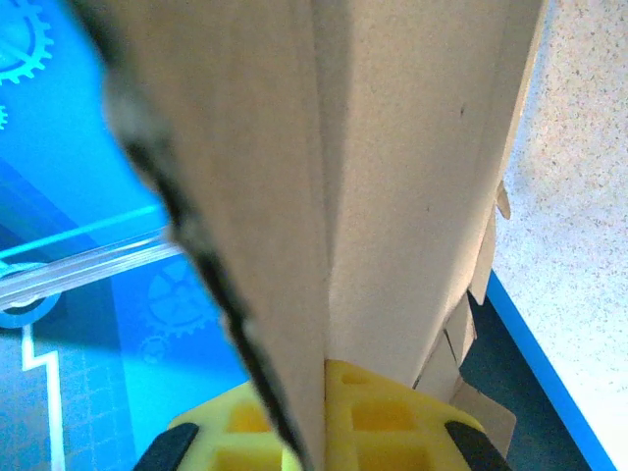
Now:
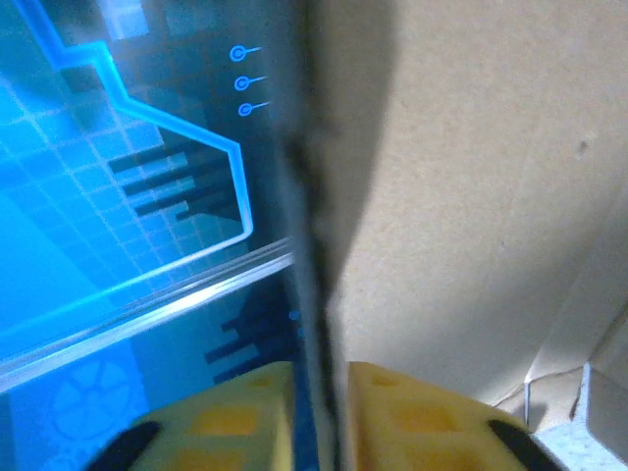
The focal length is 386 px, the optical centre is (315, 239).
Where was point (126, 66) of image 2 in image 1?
out of view
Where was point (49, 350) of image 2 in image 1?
[144, 245]
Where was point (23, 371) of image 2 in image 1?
[122, 261]
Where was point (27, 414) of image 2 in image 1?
[126, 298]
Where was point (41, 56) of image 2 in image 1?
out of view
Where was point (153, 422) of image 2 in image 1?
on the gripper
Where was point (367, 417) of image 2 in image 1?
on the gripper
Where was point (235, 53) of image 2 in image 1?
out of view
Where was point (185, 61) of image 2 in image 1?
out of view
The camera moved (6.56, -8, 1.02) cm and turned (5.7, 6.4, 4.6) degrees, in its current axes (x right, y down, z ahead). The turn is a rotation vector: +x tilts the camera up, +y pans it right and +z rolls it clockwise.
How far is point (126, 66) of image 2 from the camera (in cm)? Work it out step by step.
Match in image 1: out of view, so can't triangulate
Depth: about 36.4 cm
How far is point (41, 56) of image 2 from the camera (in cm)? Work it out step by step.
Match in image 1: out of view, so can't triangulate
Depth: about 32.6 cm
